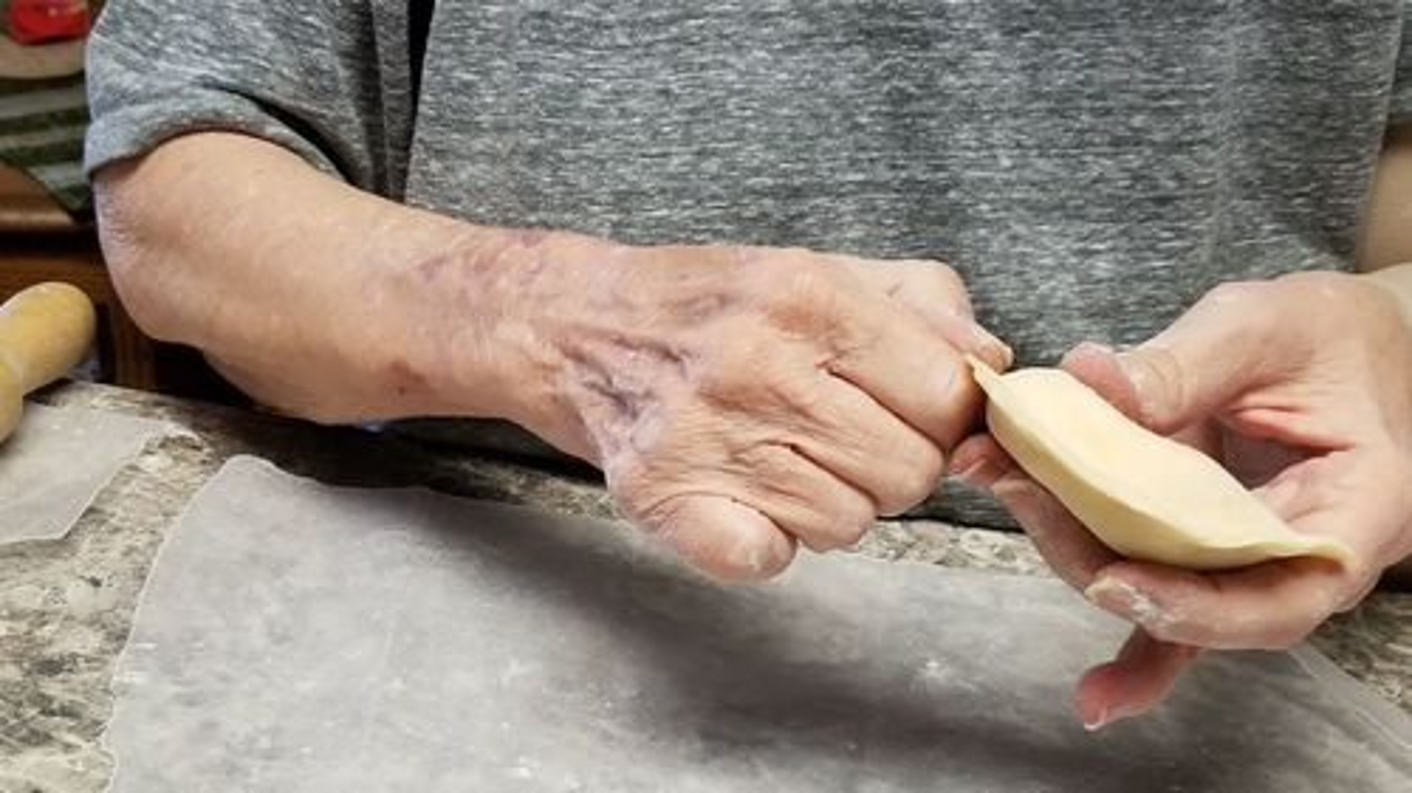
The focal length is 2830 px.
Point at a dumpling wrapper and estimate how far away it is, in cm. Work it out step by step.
Position in the image: (1133, 478)
Opposite edges: (972, 368), (1345, 563)
Span in pixels = √((1345 - 972)² + (563 - 368)²) = 421 px
Real span ≈ 9.5 cm
Depth = focal length · real span / span in pixels = 2830 · 9.5 / 421 = 63.9 cm
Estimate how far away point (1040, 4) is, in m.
0.774
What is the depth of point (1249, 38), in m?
0.793
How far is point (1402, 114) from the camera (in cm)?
81.7
